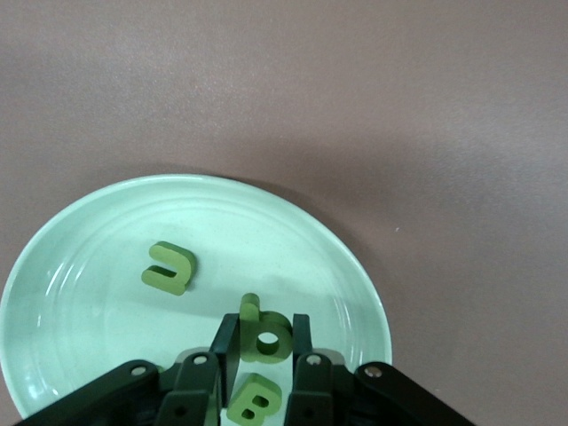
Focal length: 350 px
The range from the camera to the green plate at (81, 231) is 0.17m.
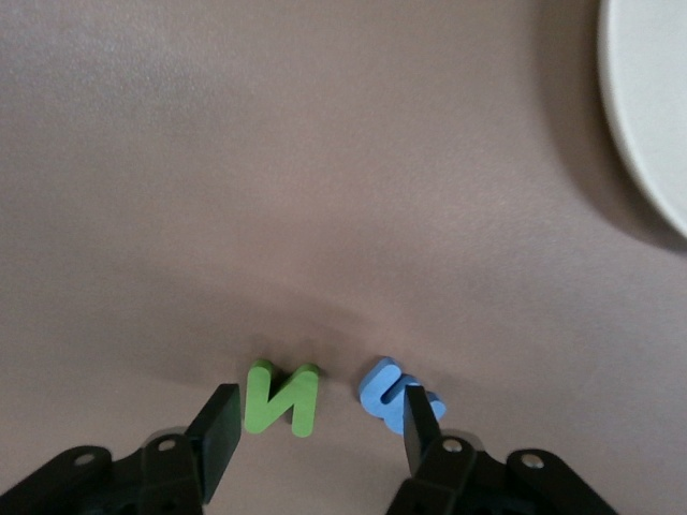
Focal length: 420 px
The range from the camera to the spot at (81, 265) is 0.17m.
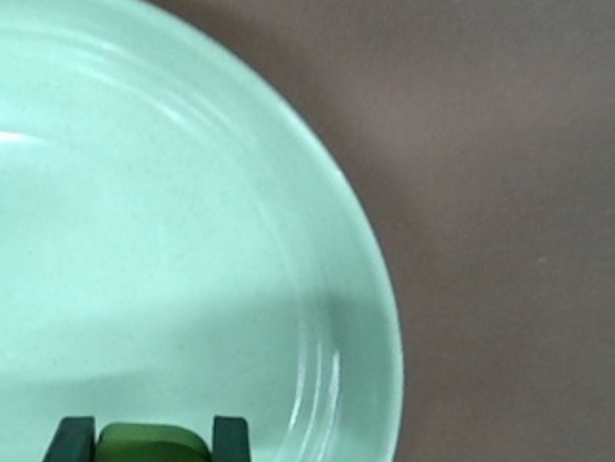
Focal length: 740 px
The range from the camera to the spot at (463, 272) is 0.20m.
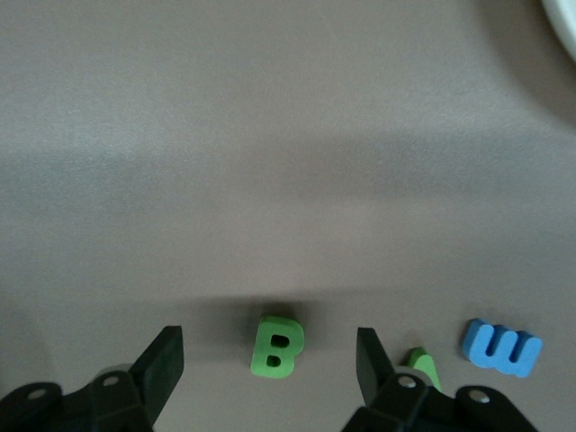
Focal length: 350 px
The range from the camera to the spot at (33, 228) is 0.17m.
